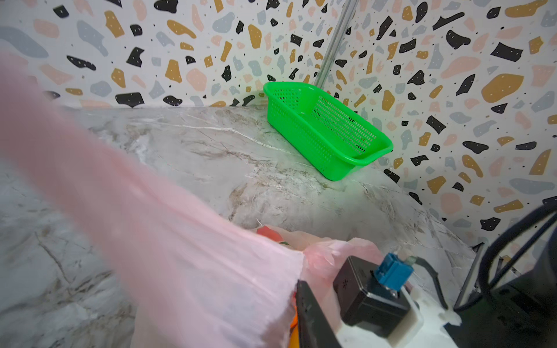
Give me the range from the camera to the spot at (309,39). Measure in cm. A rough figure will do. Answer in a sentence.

From where the picture was taken, the spot at (309,39) is about 68cm away.

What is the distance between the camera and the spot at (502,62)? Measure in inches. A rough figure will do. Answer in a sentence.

Looking through the camera, the spot at (502,62) is about 18in away.

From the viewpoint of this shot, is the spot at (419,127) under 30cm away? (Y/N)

N

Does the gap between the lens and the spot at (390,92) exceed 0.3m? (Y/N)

Y

